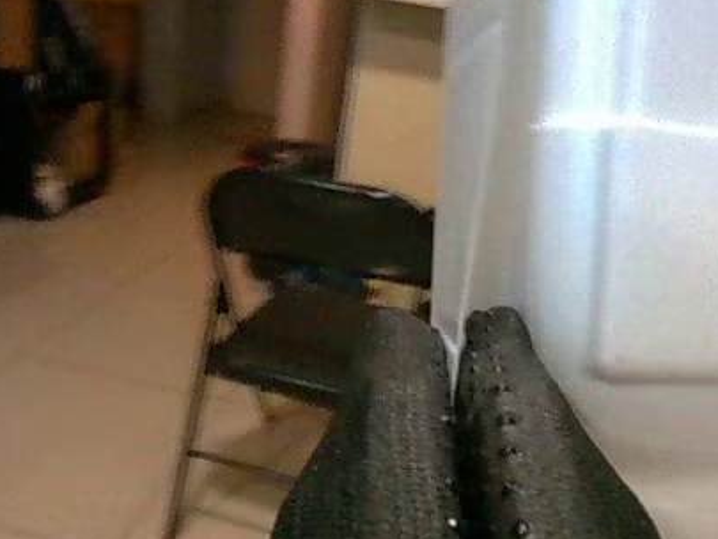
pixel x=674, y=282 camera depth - 9.4 centimetres.
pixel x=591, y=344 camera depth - 9.3 centimetres.
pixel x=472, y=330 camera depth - 8.4 centimetres.
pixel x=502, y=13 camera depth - 9.7 centimetres.
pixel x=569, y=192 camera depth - 9.3 centimetres.
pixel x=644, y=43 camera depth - 9.6 centimetres.
